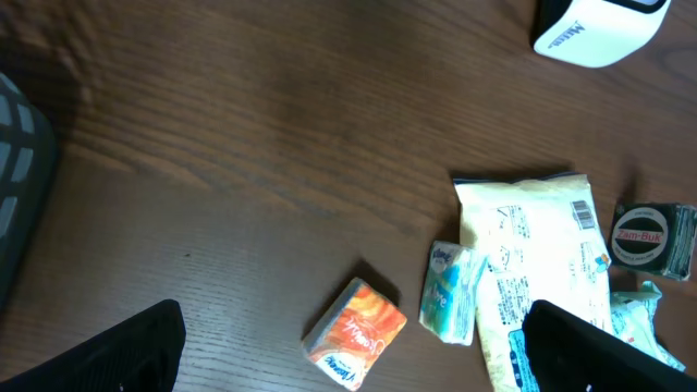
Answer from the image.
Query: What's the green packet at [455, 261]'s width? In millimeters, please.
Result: 43 millimeters
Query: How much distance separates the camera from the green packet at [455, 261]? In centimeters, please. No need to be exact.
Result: 27 centimeters
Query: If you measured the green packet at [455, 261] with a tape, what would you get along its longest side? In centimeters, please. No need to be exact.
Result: 7 centimeters
